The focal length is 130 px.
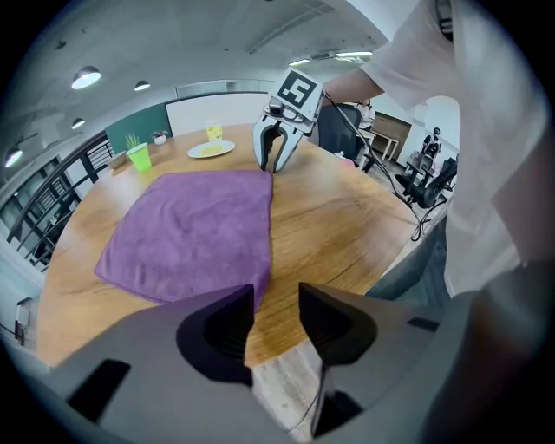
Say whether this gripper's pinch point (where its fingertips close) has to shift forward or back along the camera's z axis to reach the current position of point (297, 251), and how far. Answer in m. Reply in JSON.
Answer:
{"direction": "forward", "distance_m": 0.051}

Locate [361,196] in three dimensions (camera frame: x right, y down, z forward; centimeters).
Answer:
(18.8, -5.5, 25.7)

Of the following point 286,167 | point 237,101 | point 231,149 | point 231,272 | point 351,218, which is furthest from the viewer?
point 237,101

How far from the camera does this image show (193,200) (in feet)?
0.684

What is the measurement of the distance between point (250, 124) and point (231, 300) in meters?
0.947

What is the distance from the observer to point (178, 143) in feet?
1.515

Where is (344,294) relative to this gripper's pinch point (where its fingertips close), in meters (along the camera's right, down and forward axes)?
(0.032, -0.010, -0.045)

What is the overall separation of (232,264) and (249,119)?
949 mm

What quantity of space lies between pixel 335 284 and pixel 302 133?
0.875 feet

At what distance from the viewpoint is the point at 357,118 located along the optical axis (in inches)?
36.81

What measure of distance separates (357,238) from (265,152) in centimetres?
24.3

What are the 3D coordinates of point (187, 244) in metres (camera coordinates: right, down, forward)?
(-0.116, 0.030, 0.152)

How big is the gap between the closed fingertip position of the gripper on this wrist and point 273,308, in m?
0.035

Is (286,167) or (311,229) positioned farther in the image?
(286,167)

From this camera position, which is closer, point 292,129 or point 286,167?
point 292,129

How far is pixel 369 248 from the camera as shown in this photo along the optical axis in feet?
0.550

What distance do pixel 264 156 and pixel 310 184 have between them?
0.114 m

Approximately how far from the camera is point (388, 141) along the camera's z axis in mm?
2854

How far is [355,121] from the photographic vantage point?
0.950 meters

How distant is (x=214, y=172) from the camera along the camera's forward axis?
278 millimetres

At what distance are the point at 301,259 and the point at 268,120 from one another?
10.51 inches

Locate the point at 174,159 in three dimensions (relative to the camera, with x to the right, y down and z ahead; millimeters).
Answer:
(-326, -197, 335)

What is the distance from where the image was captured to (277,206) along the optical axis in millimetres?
213

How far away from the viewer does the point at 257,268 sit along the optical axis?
14.0cm

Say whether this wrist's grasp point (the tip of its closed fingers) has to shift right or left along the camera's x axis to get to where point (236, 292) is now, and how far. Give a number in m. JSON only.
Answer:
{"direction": "left", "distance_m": 0.034}

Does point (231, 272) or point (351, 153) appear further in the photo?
point (351, 153)

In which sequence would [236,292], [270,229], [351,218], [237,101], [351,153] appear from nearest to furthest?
[236,292]
[270,229]
[351,218]
[237,101]
[351,153]
